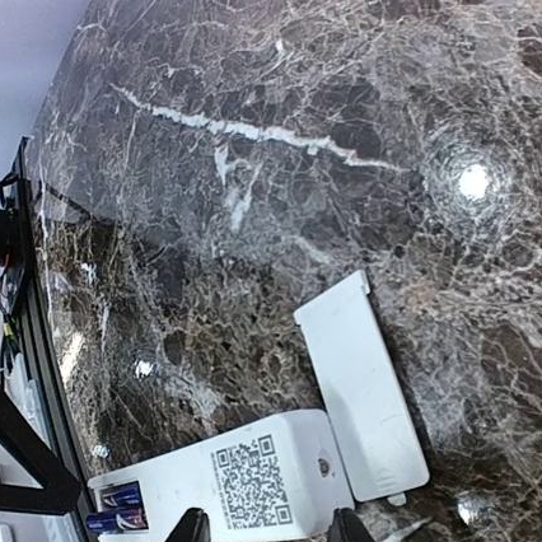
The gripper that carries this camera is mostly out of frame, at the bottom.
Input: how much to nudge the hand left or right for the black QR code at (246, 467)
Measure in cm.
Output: Left: 0.7cm.
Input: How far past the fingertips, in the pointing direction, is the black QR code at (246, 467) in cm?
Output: Around 2.5cm.
